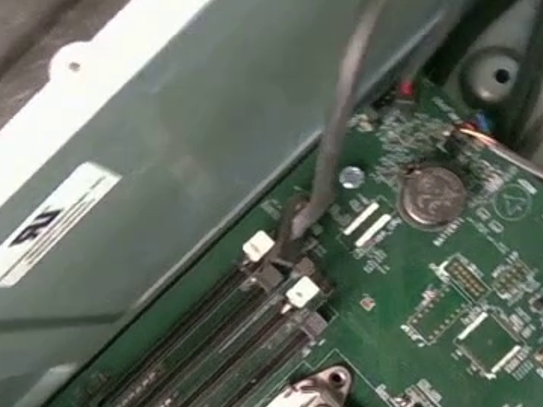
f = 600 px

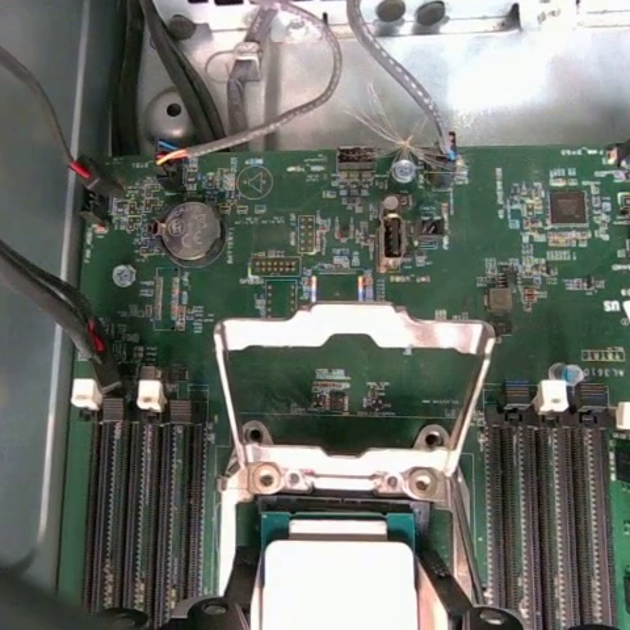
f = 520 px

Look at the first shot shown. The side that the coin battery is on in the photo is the right.
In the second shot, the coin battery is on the left.
